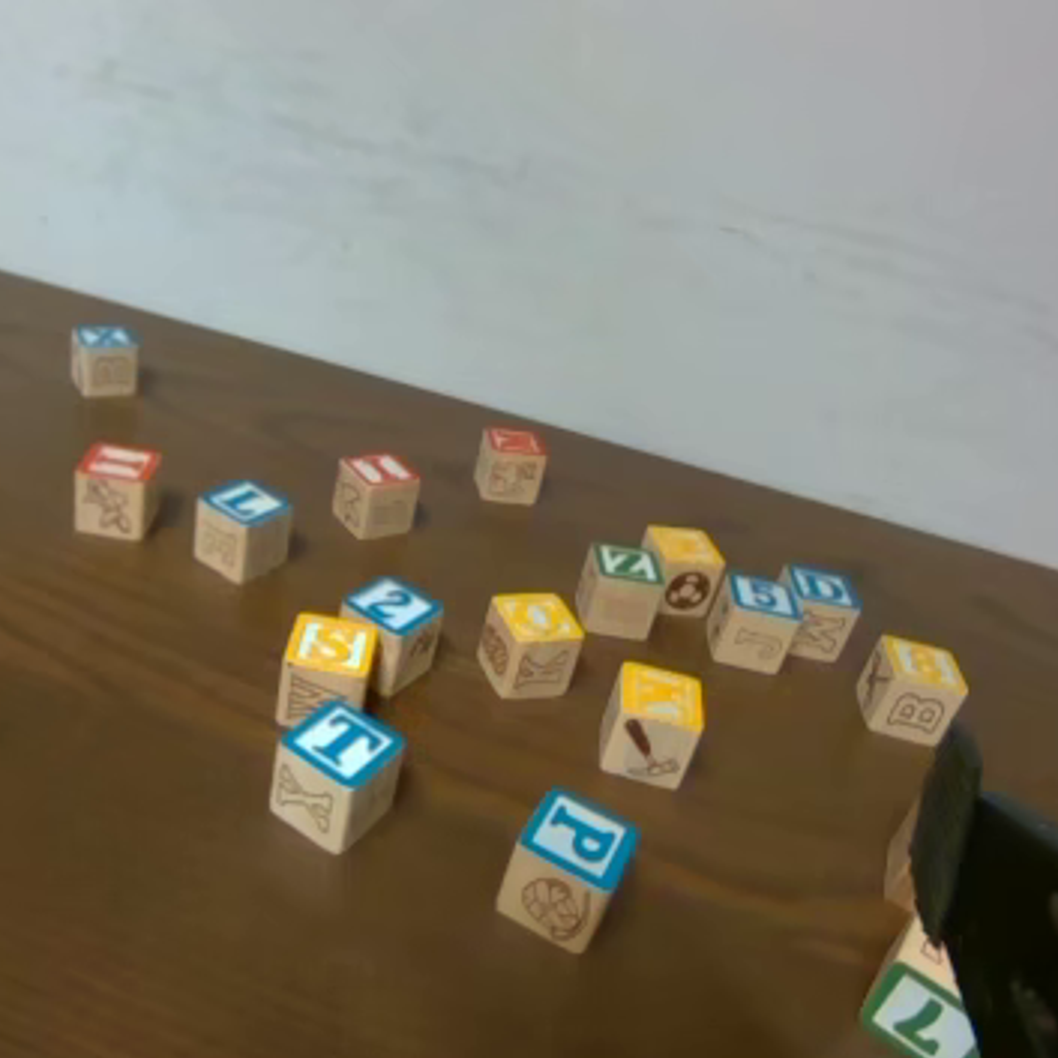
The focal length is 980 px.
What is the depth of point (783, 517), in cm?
57.7
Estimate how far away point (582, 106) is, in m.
0.541
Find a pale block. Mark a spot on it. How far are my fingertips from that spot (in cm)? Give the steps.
Where the fingertips would meet: at (420, 892), depth ≈ 9.5 cm
Pale block: at (343, 750), depth ≈ 30.2 cm
Ahead = object depth - fingertip depth = 30.2 - 9.5 = 20.7 cm
Right of the fingertips ≈ -2.4 cm
Down from the fingertips ≈ 3.2 cm
Straight-line distance = √(ahead² + right² + down²) = √(20.7² + (-2.4)² + 3.2²) = 21.1 cm
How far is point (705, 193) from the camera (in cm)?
54.4
